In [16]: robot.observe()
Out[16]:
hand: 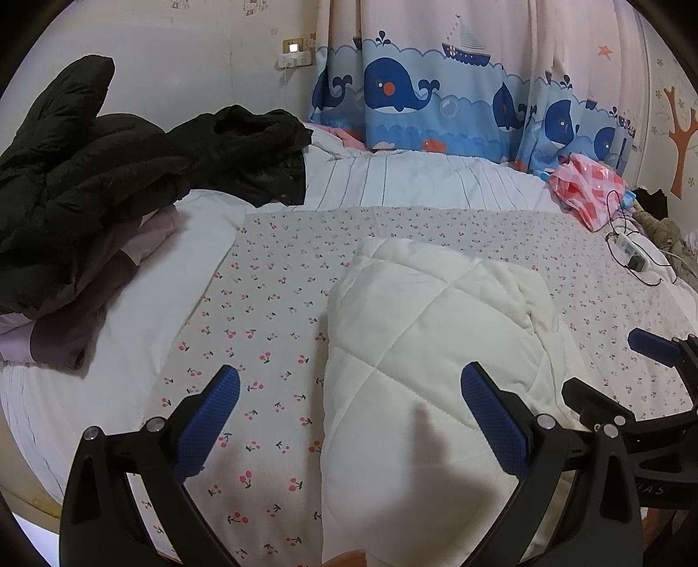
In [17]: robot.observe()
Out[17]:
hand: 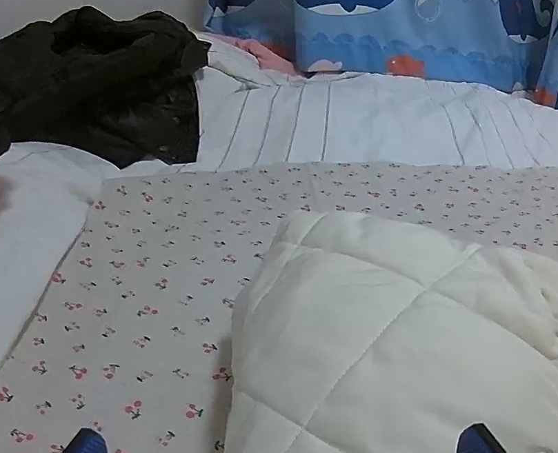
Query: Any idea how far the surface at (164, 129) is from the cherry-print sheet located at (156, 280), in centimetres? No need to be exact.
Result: 36
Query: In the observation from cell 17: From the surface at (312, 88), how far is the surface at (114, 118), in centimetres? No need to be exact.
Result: 42
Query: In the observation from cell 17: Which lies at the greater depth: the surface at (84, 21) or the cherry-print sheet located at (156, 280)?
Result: surface at (84, 21)
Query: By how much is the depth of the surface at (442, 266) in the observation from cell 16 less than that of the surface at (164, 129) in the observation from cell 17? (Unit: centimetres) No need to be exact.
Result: 47
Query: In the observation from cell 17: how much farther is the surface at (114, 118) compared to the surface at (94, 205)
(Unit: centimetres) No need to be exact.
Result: 12
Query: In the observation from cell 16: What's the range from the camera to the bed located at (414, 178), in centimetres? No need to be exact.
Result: 75
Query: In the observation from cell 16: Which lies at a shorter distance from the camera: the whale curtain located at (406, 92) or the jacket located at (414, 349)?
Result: jacket
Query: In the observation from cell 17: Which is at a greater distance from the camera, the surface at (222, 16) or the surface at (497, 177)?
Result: surface at (222, 16)
